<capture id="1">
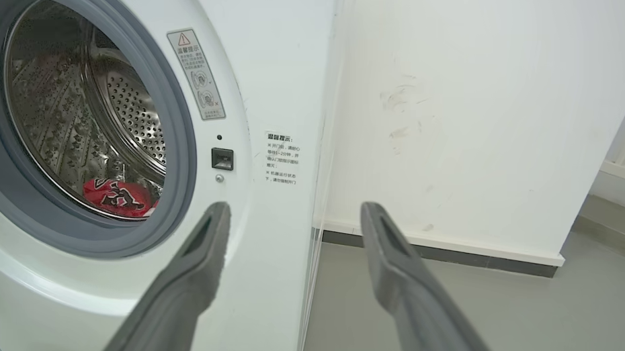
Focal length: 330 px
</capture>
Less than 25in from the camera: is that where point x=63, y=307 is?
yes
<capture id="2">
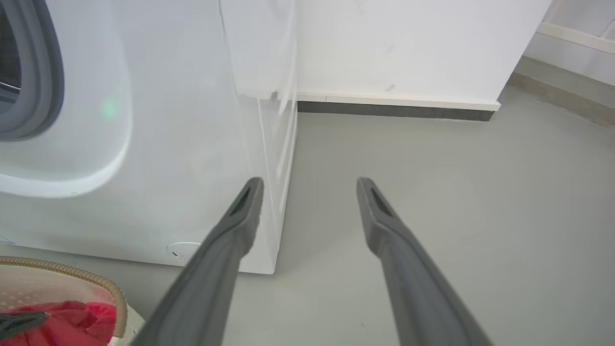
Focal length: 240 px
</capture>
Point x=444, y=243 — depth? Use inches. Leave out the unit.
20.3
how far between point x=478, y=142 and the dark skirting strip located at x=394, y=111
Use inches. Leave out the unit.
11.4
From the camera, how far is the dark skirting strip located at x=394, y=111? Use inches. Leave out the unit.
33.4
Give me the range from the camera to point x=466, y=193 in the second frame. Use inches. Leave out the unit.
24.3
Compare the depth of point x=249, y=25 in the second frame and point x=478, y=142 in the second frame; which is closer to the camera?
point x=249, y=25 in the second frame
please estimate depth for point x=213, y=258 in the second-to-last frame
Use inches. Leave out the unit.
3.4
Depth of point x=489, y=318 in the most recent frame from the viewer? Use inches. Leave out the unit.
16.1
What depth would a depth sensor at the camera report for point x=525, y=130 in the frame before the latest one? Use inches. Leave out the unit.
34.2
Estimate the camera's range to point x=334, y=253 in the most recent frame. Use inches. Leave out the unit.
19.7
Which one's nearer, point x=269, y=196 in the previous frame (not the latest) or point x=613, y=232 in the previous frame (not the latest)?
point x=269, y=196 in the previous frame (not the latest)
